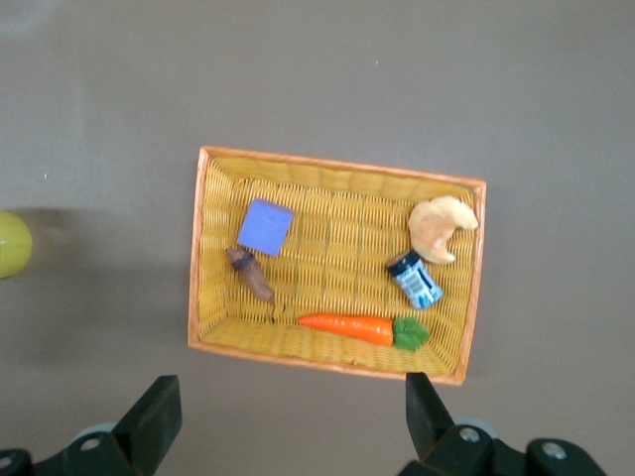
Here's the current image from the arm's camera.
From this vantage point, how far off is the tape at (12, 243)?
575 millimeters

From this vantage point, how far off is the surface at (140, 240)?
596 millimeters

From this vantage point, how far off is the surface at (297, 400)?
597 millimeters

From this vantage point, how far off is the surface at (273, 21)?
571 millimeters

